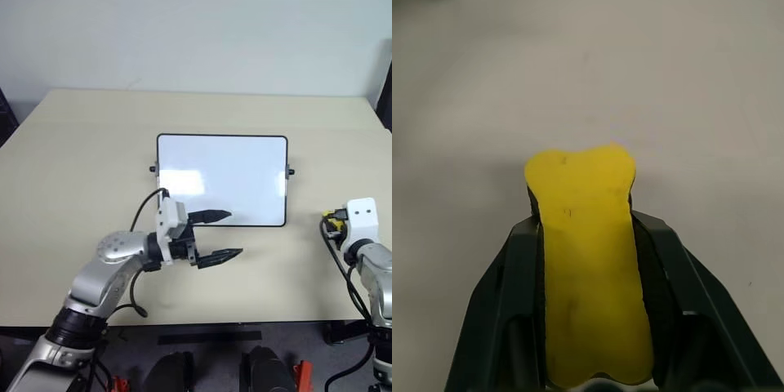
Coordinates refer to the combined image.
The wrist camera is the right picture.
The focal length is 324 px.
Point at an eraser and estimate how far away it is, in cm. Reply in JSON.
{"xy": [587, 270], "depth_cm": 8.0}
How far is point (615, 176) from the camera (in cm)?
9.9
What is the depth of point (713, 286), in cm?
6.6
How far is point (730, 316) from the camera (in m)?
0.061
